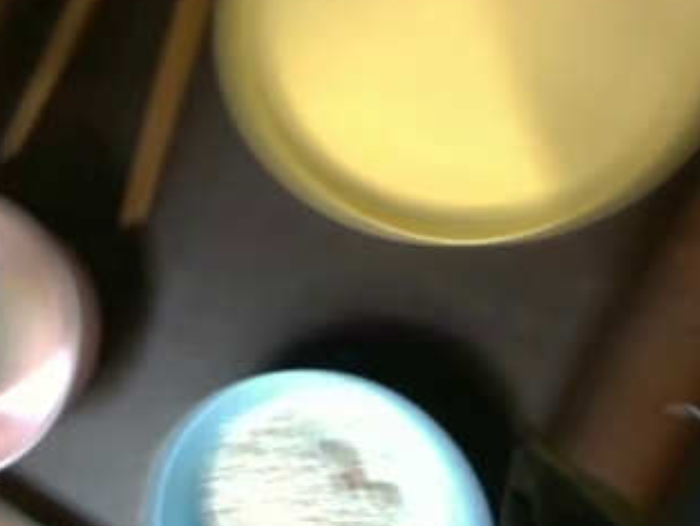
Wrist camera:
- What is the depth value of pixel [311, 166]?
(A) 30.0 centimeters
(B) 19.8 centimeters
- A
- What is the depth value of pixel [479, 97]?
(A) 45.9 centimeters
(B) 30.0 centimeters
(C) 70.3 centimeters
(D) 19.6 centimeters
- B
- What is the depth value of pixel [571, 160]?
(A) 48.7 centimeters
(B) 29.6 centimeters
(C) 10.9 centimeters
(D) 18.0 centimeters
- B
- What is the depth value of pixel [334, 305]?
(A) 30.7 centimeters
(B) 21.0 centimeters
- A
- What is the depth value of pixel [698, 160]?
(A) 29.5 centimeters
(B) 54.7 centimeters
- A
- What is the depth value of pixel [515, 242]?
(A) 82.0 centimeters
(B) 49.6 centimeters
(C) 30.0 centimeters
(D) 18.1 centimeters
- C
